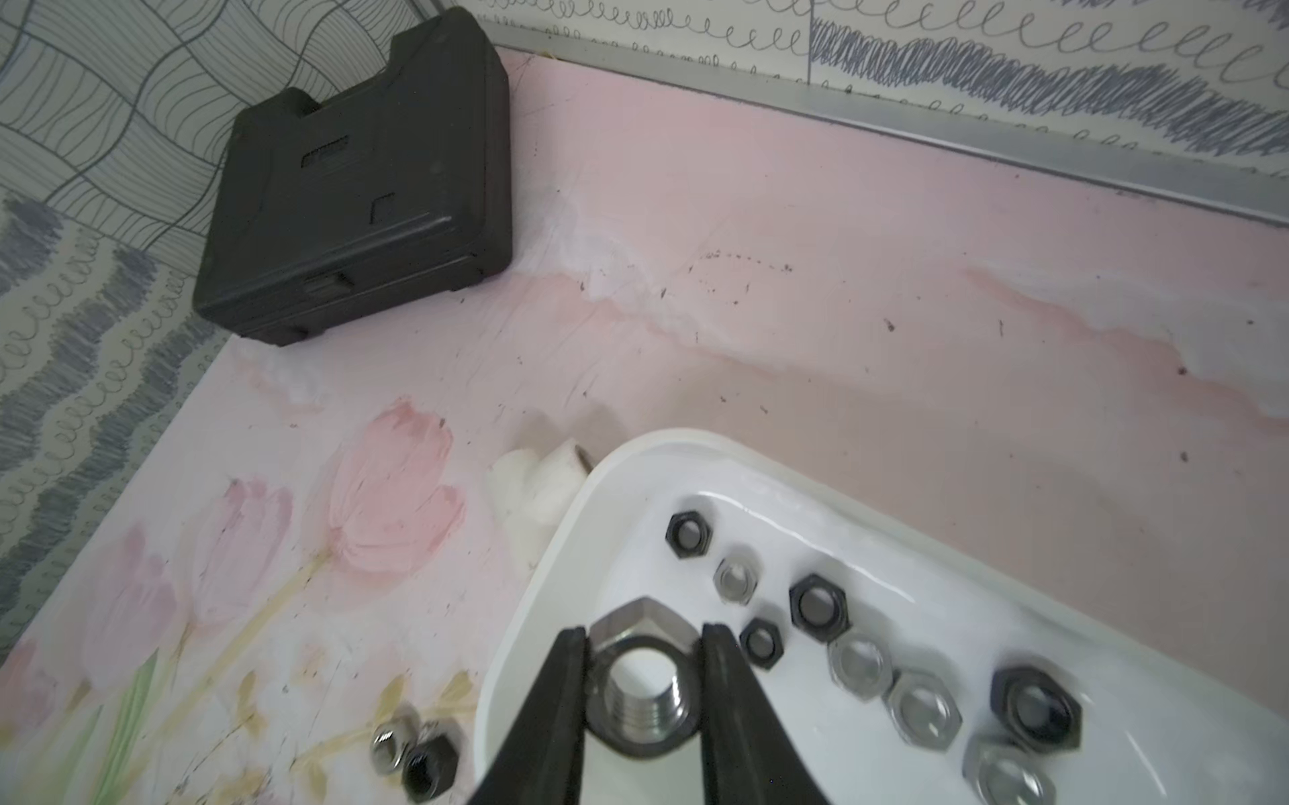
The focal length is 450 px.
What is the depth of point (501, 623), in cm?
25.5
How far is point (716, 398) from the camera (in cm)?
25.5
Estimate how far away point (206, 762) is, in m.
0.28
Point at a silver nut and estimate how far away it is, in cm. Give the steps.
Pixel: (920, 700)
Edge pixels: (895, 724), (952, 697)
Apparent size = √((952 - 895)² + (724 - 697)²) = 63 px
True size ≈ 2.5 cm
Distance from the camera = focal length · true size / apparent size = 450 · 2.5 / 63 = 17.9 cm
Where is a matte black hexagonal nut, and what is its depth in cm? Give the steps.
Pixel: (1036, 708)
Edge pixels: (1011, 736), (1060, 685)
Apparent size = √((1060 - 1011)² + (736 - 685)²) = 71 px
True size ≈ 2.5 cm
Distance from the camera = focal length · true size / apparent size = 450 · 2.5 / 71 = 15.8 cm
